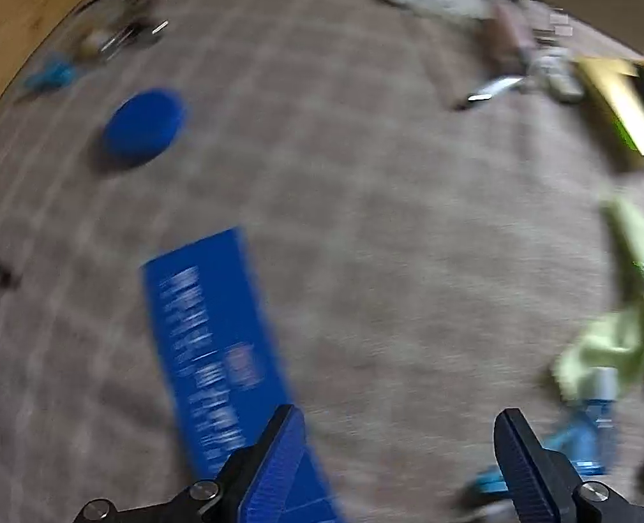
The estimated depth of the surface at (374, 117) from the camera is 0.226 m.
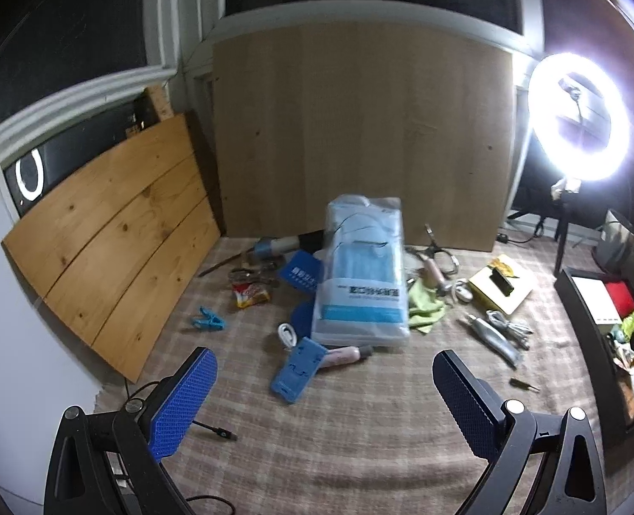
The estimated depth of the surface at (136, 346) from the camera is 0.297 m.
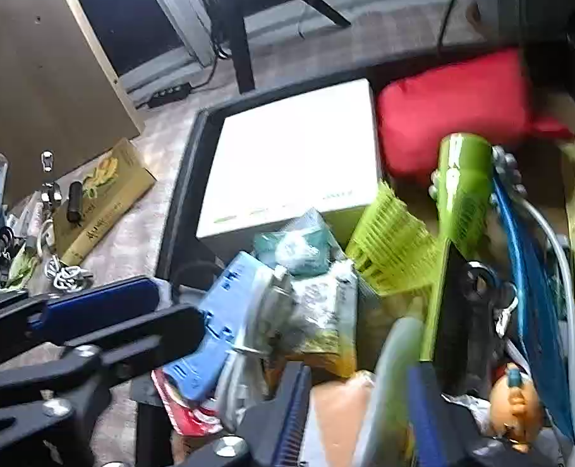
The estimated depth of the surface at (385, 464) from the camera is 0.109 m.
